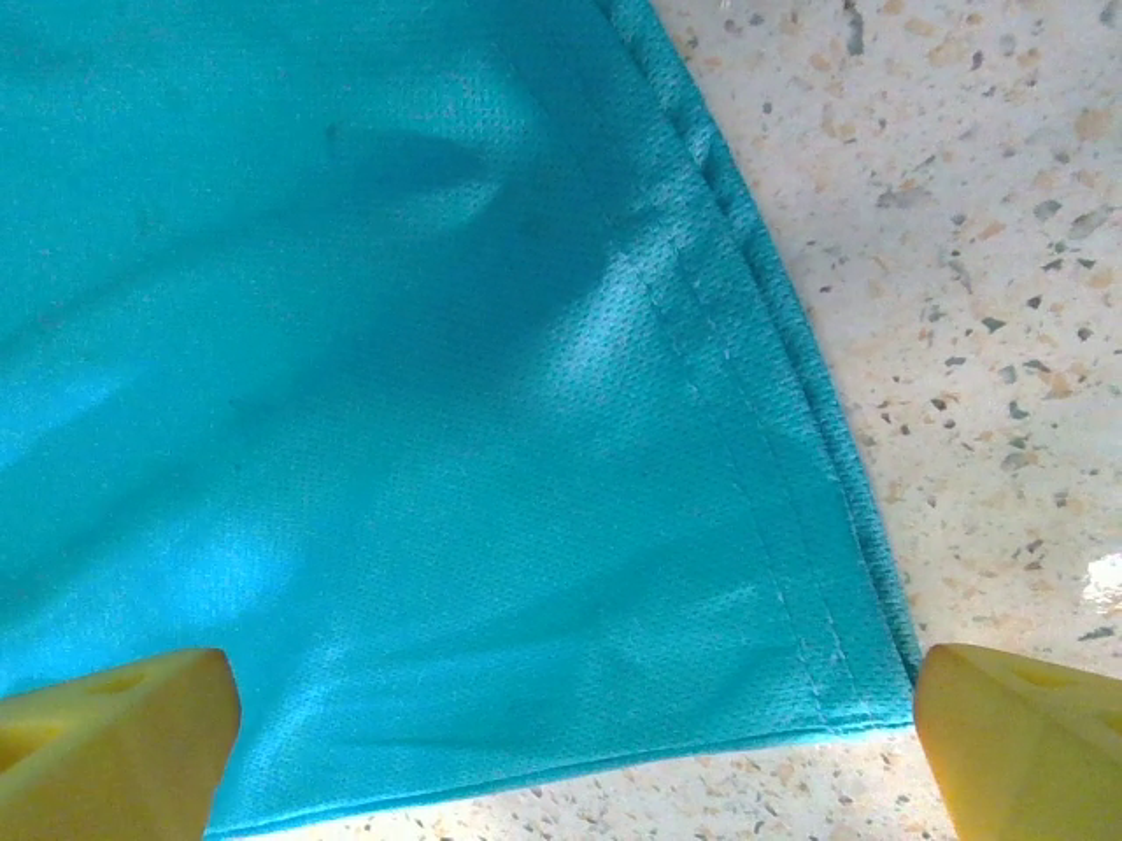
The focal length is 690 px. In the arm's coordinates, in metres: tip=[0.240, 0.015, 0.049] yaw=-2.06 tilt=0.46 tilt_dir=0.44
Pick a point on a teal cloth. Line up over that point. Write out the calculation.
Teal cloth: pixel (418, 395)
Going straight down, the gripper lands at: (648, 576)
Error right in the picture ≈ -0.049 m
Error up in the picture ≈ 0.032 m
Picture right, in the arm's axes = (cos(yaw), sin(yaw)) = (cos(-2.06), sin(-2.06)) = (-0.470, -0.883)
Picture up, in the arm's axes = (-sin(yaw), cos(yaw)) = (0.883, -0.470)
Move = error right * picture right + error up * picture up = -0.049 * (-0.470, -0.883) + 0.032 * (0.883, -0.470) = (0.051, 0.028) m
New position = tip + move = (0.240, 0.015) + (0.051, 0.028) = (0.291, 0.043) m
Length of the move = sqrt(0.051^2 + 0.028^2) = 0.058 m
Lined up before the move (within 0.02 m)? 0.058 >= 0.02, so no
